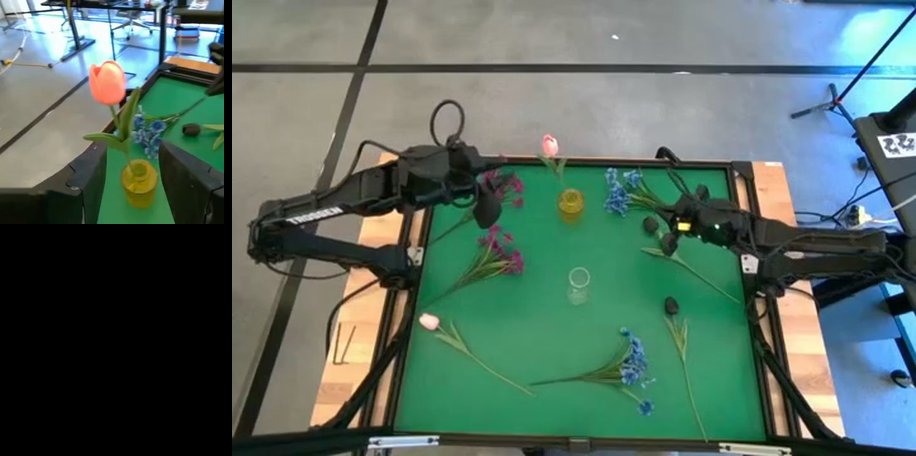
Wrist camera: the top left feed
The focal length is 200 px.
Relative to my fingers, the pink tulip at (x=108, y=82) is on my left.
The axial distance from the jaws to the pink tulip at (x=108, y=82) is 4.0 inches.
